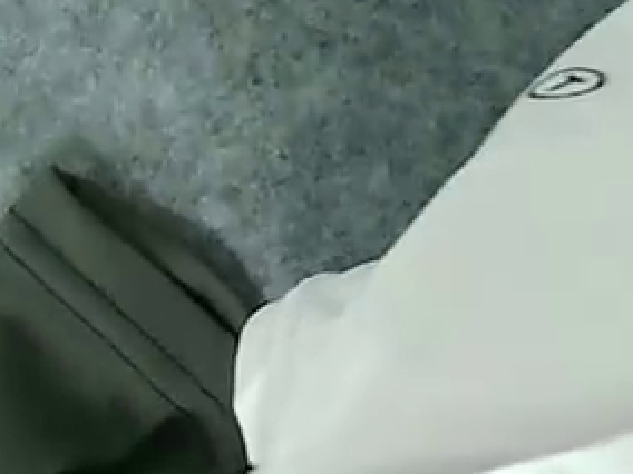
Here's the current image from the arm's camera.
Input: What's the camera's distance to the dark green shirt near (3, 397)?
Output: 195 millimeters.
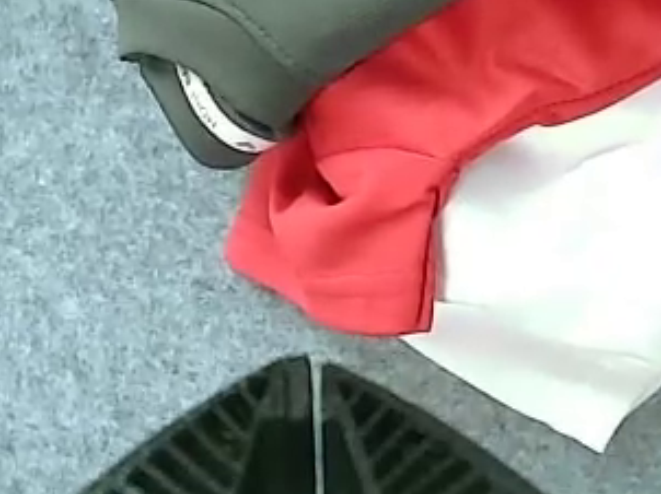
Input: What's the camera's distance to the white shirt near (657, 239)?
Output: 232 millimeters.
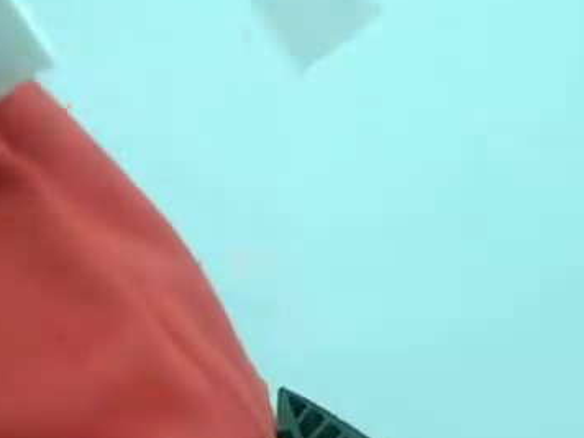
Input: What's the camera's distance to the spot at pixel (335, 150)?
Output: 516 millimeters.
